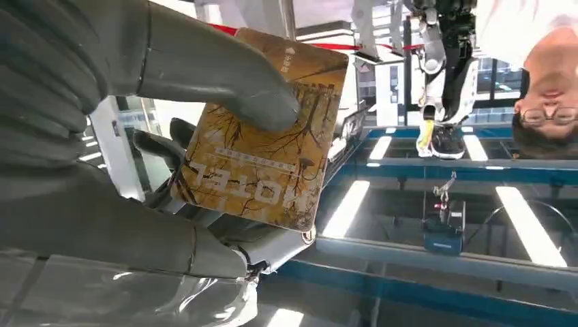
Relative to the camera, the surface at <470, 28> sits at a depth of 68 in.
